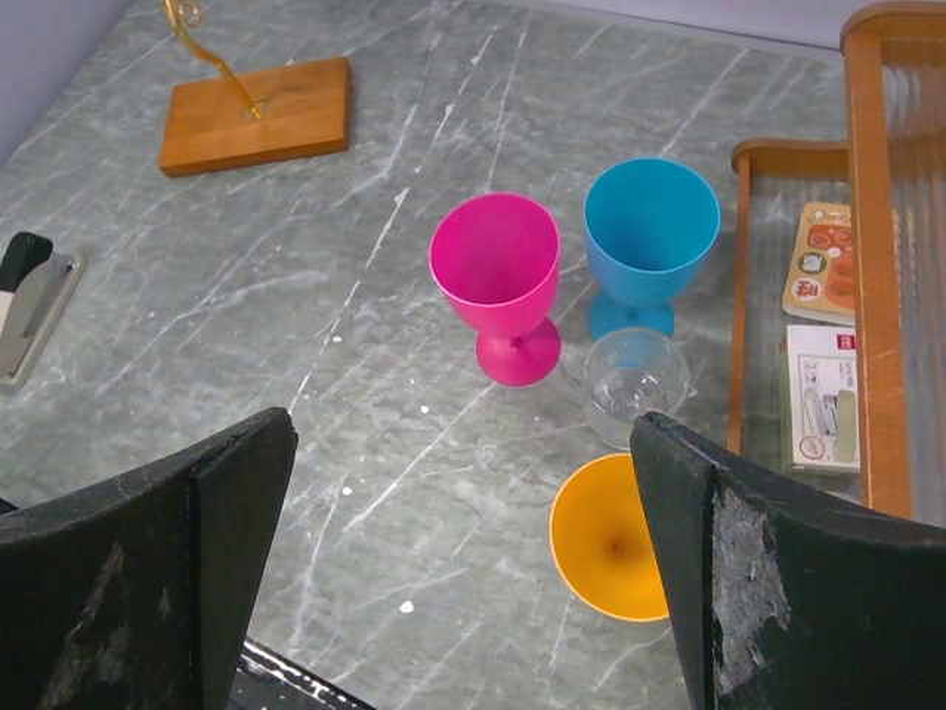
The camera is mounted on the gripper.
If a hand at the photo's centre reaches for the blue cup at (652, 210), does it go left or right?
right
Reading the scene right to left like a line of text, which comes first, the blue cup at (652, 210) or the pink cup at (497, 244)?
the blue cup
